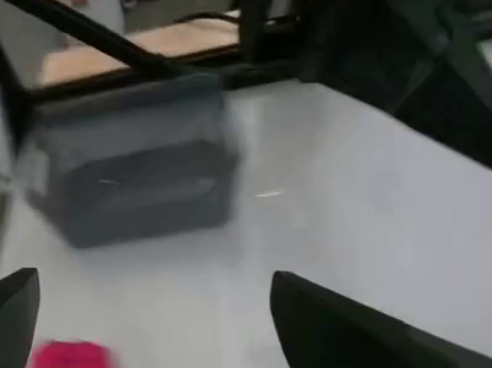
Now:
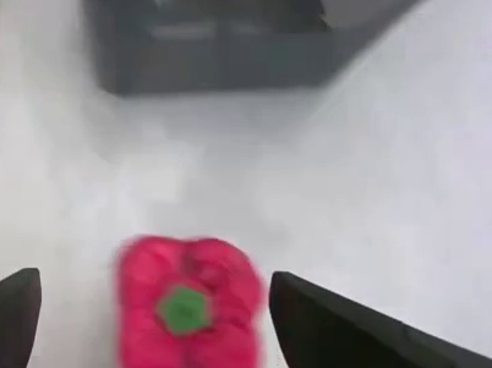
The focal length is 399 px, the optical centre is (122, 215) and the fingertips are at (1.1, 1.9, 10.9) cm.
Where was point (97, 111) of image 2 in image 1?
[66, 261]
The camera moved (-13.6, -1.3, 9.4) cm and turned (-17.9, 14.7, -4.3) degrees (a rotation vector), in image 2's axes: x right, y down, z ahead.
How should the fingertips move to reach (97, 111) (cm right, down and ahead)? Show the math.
In image 1: (66, 261)
Lens distortion: small
With the camera's turn undone = (66, 261) rotated by (17.9, -14.7, 4.3) degrees = (-46, 124)
Parallax in x = -46 - 97 = -143 px
Pixels from centre = -46 - 122 = -168 px
Depth = (focal length × move right - pixels from centre × move ahead) / parallax = (399 × (-13.6) - (-168) × 9.4) / (-143) = (-5426.4 - (-1579.2)) / (-143) = -3847.2 / (-143) = 26.9 cm
Right of the camera = (x - centre x) × depth / focal length = (97 - 122) × 26.9 / 399 = -1.7 cm
Down from the camera = (y - centre y) × depth / focal length = (111 - 215) × 26.9 / 399 = -7.0 cm
From the fingertips = (right, down, depth) - fingertips = (-1.7, -7.0, 26.9) - (1.1, 1.9, 10.9) = (-2.8, -8.9, 16.0) cm
Between the fingers? no
